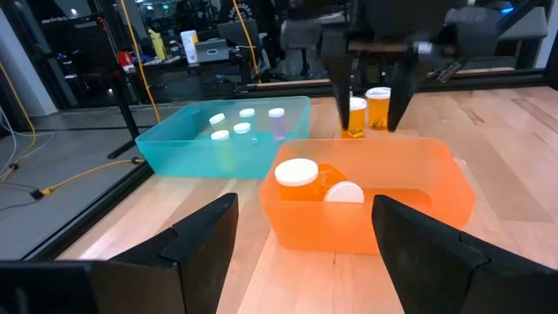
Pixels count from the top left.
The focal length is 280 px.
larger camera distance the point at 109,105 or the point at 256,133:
the point at 109,105
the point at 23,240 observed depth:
5.8 feet
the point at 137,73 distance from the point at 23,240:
4.4 feet
